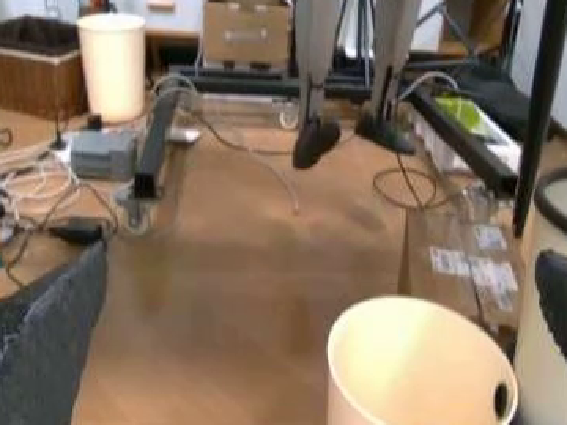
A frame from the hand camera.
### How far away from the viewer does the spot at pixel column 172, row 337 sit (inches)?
41.2

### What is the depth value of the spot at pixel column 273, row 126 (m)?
2.049

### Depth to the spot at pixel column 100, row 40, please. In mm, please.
1822

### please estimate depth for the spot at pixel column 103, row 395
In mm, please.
909

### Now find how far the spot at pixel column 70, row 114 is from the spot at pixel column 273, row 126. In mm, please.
795

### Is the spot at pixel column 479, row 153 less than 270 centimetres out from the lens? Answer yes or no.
yes

